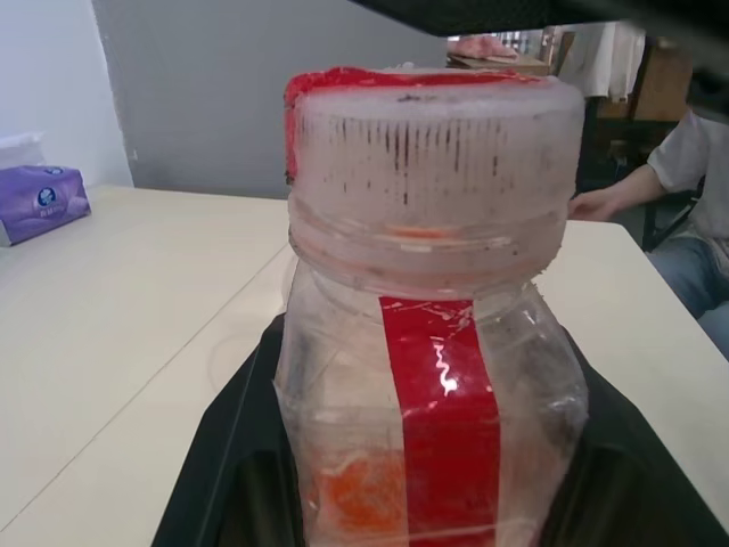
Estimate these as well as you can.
1. Could you estimate how far the seated person near x=671, y=171 is from the camera? (Unit: cm) Number only.
91.9
2. Does the gap between the lens and the bottle near x=434, y=343 exceed 4 cm? (Y/N)
Y
3. How far does the camera sit from the point at x=3, y=153? (Unit: cm) Number only.
52.7
